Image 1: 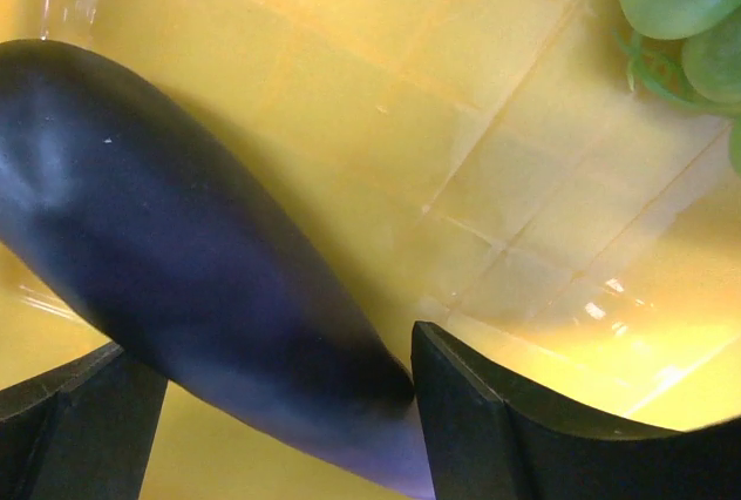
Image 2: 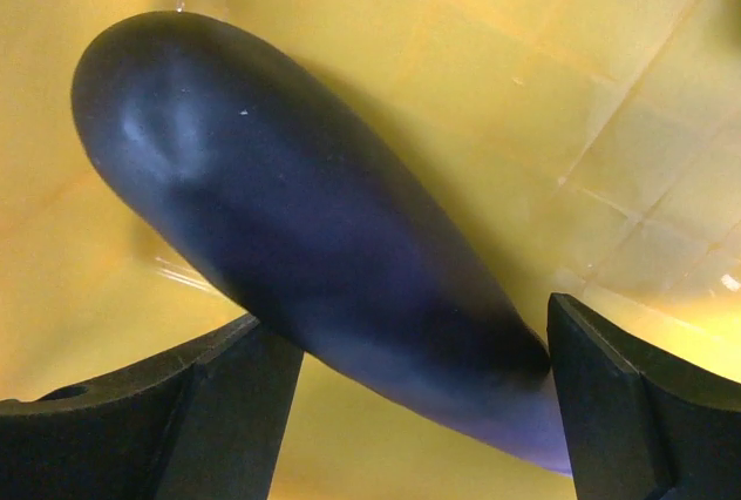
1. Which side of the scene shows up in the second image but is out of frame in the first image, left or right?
Left
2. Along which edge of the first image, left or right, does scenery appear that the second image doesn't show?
Right
